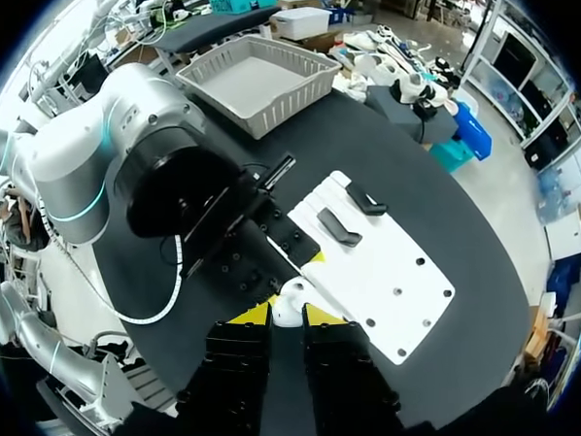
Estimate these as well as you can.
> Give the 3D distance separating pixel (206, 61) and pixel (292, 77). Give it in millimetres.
I'd say 249 mm.
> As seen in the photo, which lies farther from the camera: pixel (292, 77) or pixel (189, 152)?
Pixel (292, 77) is the farther one.
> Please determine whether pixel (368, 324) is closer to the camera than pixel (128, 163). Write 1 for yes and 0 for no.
0
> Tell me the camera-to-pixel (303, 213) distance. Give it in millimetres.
About 309 mm from the camera.
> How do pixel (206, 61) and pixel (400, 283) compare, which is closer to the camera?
Pixel (400, 283) is closer.
